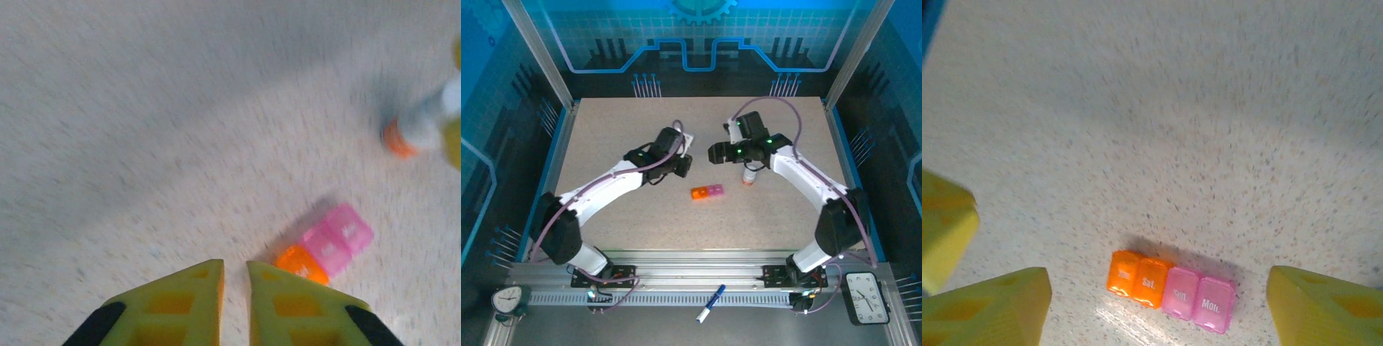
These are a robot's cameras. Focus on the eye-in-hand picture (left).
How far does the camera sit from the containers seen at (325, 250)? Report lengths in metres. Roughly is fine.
0.24 metres.
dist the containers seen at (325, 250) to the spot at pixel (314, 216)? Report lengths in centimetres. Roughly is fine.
4 centimetres.
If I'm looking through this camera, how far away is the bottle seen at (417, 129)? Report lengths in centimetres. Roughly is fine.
24 centimetres.
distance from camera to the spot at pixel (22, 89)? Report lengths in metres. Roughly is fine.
0.28 metres.
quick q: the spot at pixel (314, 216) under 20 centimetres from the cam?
No.
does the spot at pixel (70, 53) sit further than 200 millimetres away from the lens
Yes.
